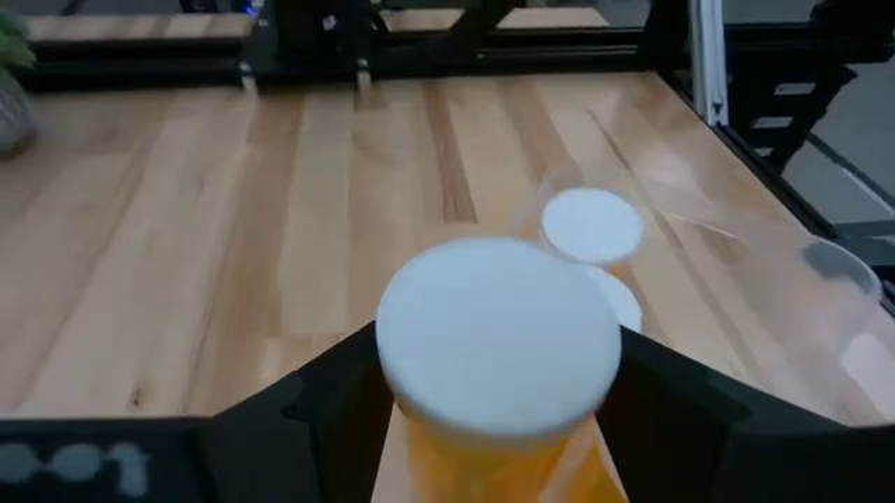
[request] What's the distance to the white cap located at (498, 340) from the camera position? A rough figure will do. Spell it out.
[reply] three inches
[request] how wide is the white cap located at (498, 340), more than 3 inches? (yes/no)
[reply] no
